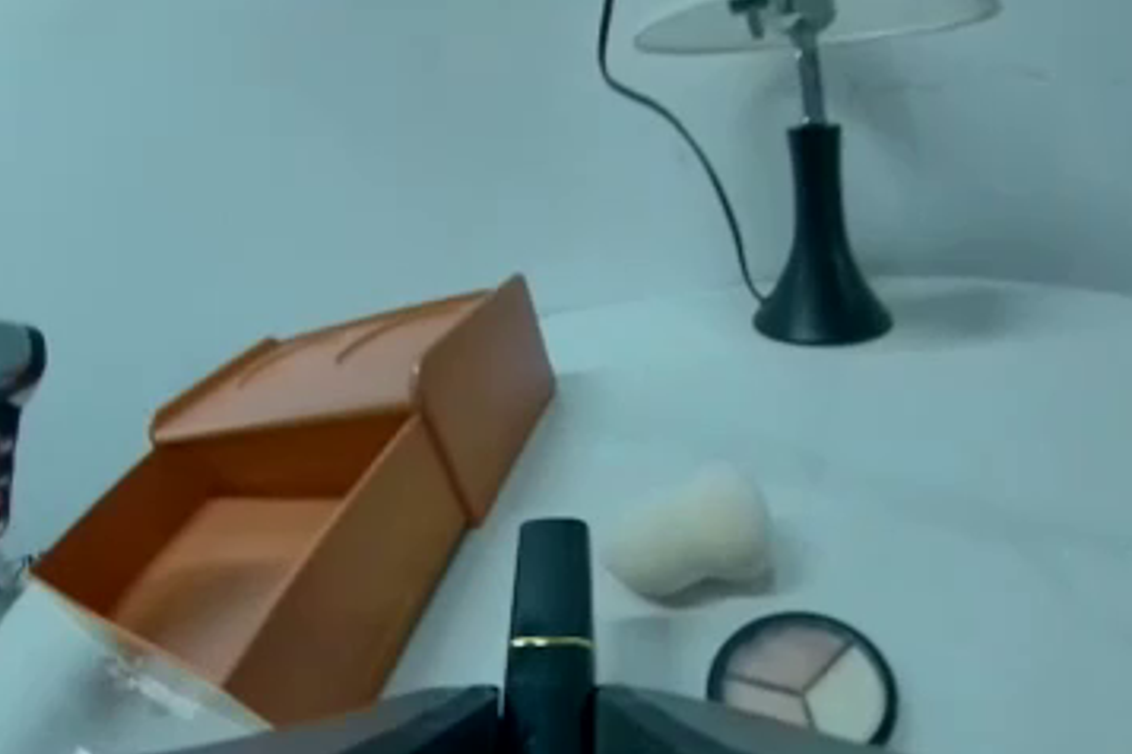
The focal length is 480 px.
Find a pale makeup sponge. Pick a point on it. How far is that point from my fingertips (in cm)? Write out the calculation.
Where the fingertips would meet: at (523, 672), depth ~ 10.7 cm
Pale makeup sponge: at (699, 533), depth ~ 14.6 cm
Ahead = object depth - fingertip depth = 14.6 - 10.7 = 3.9 cm
Right of the fingertips ~ 5.3 cm
Down from the fingertips ~ -2.6 cm
Distance = sqrt(ahead**2 + right**2 + down**2) = sqrt(3.9**2 + 5.3**2 + (-2.6)**2) = 7.1 cm
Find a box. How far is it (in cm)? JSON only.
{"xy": [283, 533], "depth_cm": 24.9}
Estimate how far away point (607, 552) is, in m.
0.164
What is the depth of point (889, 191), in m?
0.345
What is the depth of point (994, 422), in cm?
18.4
